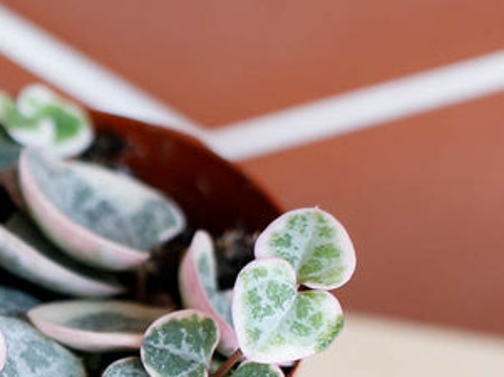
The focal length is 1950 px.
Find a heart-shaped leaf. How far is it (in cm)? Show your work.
Location: (97, 211)
Endpoints: (19, 175), (166, 242)
Size in pixels = sqrt((166 - 19)^2 + (242 - 175)^2) = 162 px
Physical size ≈ 1.9 cm
Distance from the camera = focal length * physical size / size in pixels = 1950 * 1.9 / 162 = 22.9 cm
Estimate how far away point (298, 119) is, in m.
0.283
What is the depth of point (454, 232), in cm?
28.8
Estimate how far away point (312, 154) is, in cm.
28.5
